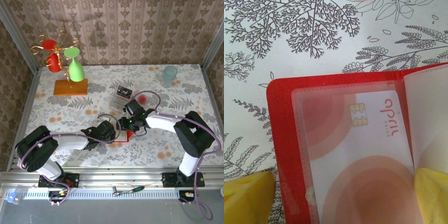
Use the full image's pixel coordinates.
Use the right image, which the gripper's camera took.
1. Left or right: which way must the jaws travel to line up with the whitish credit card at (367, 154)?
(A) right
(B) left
(A)
